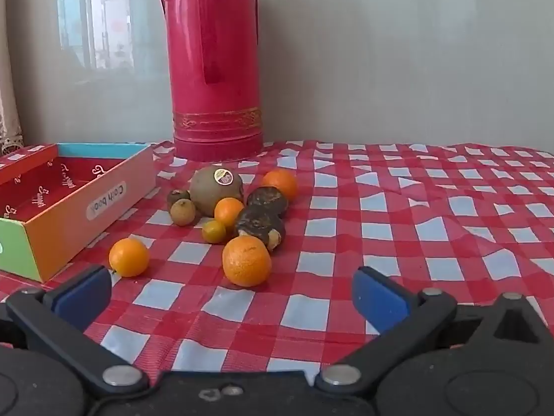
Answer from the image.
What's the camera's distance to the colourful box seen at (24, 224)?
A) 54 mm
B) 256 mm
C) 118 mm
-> B)
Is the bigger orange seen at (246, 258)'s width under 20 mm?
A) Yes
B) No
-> B)
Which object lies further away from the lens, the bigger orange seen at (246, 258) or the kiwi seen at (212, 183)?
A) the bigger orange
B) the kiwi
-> B)
